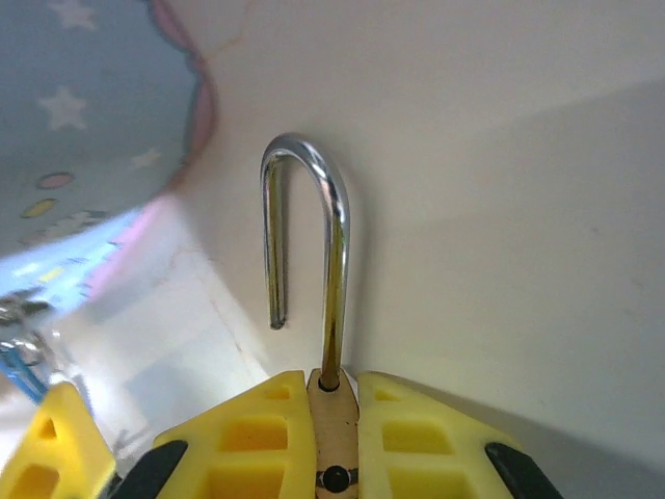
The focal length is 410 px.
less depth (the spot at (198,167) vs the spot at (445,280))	The spot at (445,280)
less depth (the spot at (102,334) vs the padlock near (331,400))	The padlock near (331,400)
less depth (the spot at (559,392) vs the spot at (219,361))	The spot at (559,392)
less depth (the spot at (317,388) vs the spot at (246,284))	The spot at (317,388)
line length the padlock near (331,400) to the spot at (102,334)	188 millimetres
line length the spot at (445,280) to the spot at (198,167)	65 millimetres
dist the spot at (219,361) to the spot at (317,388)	68 millimetres
